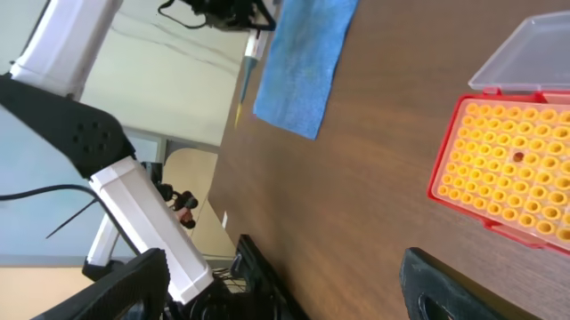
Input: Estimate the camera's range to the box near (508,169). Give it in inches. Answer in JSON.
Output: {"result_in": 7.4}
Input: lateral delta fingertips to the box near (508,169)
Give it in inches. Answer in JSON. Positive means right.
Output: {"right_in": 5.7}
